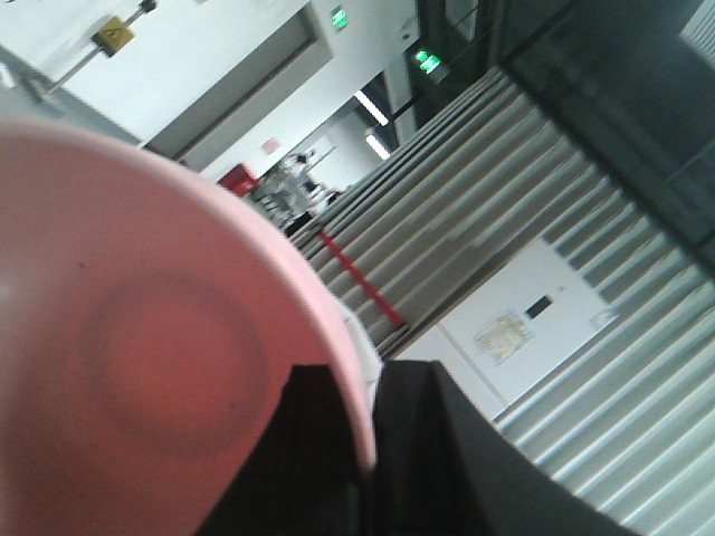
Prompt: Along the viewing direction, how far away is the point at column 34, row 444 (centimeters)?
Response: 15.2

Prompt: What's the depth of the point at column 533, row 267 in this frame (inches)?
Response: 125.5

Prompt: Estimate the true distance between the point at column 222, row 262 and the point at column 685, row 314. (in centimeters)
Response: 343.2

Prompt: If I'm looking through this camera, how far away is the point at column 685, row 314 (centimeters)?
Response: 301.9

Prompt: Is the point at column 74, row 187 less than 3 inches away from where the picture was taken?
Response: No.

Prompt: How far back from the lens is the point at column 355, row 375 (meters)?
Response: 0.093

